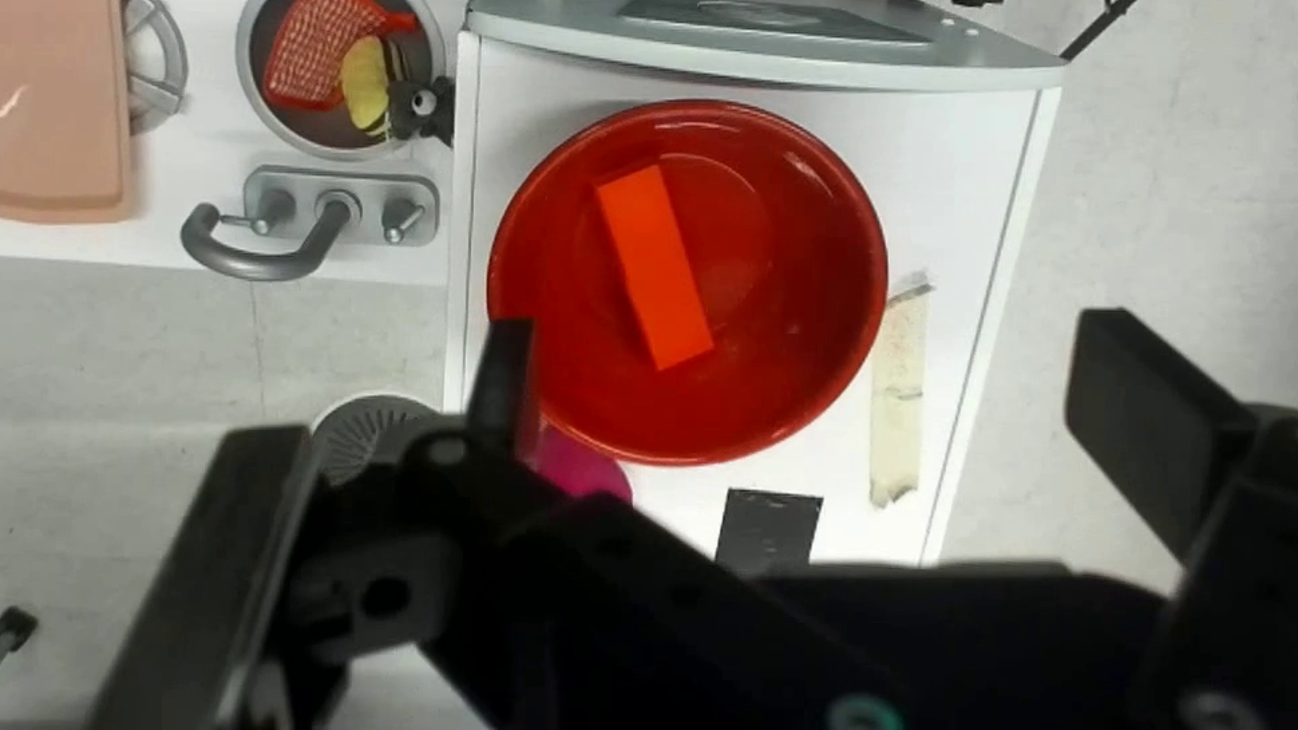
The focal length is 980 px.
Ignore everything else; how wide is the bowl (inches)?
Just about 6.2 inches.
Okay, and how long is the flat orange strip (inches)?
I make the flat orange strip about 3.5 inches.
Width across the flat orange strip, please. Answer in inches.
Around 1.1 inches, I'd say.
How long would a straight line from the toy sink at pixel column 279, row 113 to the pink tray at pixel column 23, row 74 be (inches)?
Around 7.2 inches, point to point.
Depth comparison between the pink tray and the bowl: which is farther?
The pink tray, by depth.
